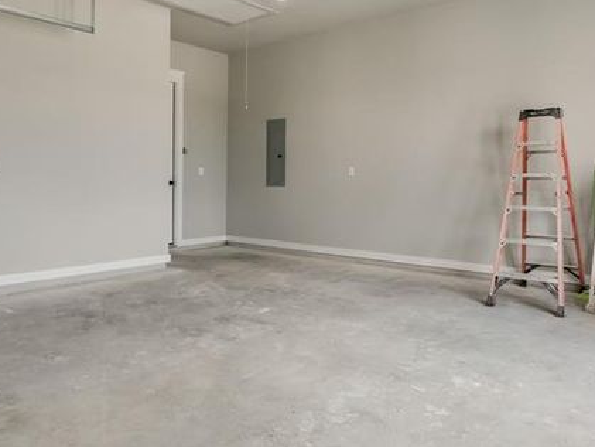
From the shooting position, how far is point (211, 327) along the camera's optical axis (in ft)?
12.3

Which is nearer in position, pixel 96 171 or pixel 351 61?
pixel 96 171

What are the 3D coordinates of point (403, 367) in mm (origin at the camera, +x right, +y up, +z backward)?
(618, -821, -2975)

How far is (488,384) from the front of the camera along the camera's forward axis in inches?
108

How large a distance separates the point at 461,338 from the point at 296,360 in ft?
4.02

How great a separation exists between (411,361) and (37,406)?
2034mm

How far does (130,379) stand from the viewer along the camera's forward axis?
2.78m

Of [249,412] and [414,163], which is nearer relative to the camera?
[249,412]

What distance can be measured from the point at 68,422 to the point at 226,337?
1.33m

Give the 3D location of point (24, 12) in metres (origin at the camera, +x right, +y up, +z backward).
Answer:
(-2.44, 1.90, -4.20)

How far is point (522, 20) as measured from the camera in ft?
16.5

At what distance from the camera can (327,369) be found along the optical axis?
2926mm

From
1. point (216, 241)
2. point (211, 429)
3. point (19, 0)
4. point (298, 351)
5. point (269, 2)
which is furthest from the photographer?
point (216, 241)

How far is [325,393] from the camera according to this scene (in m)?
2.61

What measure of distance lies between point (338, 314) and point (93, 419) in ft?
7.11

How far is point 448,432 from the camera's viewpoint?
7.34ft

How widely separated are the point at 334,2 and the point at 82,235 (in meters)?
3.87

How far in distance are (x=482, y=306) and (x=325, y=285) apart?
1.57m

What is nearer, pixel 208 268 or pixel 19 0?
pixel 19 0

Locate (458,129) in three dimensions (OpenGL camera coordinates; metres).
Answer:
(1.86, 1.11, -5.59)

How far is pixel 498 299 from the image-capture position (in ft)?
15.1

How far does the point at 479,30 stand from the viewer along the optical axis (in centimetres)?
534

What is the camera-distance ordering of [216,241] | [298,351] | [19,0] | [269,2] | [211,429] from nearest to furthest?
[211,429] < [298,351] < [19,0] < [269,2] < [216,241]
